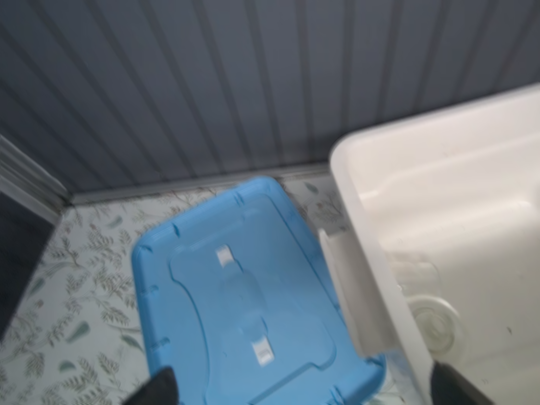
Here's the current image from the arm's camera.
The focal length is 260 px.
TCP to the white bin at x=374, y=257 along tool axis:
86 mm
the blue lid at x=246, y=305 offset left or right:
left 72 mm
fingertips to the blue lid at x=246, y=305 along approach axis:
203 mm
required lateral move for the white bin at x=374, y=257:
right
